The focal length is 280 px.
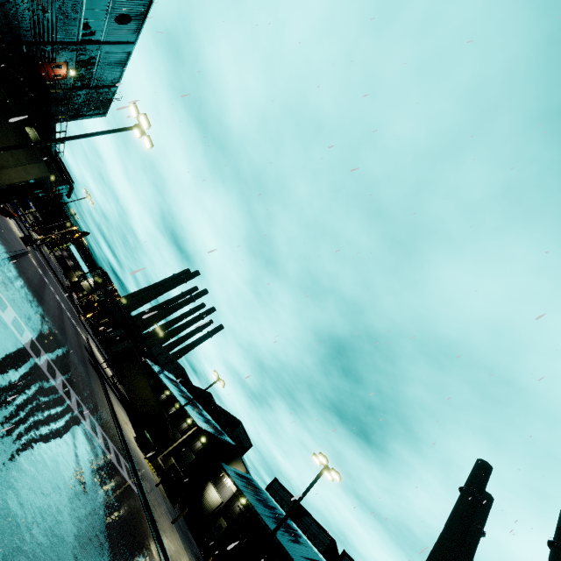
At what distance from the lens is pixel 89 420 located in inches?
642

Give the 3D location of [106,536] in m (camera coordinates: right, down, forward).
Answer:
(-5.75, 8.47, 9.27)

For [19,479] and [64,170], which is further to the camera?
[64,170]

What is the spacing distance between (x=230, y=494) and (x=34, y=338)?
32.1m

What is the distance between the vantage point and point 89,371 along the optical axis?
27.9m

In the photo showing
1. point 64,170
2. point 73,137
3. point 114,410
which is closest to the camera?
point 73,137

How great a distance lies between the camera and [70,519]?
7758 millimetres

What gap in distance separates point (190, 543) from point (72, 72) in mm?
41185

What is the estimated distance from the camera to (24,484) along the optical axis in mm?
6684

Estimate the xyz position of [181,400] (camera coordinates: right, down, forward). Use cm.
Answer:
(-1345, 1632, 3825)

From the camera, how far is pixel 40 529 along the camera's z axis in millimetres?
6273

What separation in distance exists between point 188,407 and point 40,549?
33924 millimetres

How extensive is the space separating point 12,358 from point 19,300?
9.11m

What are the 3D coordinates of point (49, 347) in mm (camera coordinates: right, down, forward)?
(-14346, 4165, 17422)

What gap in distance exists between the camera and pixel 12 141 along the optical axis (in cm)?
1922

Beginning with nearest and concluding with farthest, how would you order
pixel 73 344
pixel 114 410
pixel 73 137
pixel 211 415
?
pixel 73 137
pixel 114 410
pixel 73 344
pixel 211 415

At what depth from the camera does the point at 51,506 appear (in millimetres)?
7234

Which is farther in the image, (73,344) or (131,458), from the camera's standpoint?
(73,344)

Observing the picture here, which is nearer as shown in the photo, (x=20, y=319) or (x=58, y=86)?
(x=20, y=319)

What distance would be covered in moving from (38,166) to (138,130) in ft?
29.5

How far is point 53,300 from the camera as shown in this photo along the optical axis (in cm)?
3431

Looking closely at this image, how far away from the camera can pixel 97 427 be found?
17125 mm

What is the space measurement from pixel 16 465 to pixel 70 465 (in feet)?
12.6
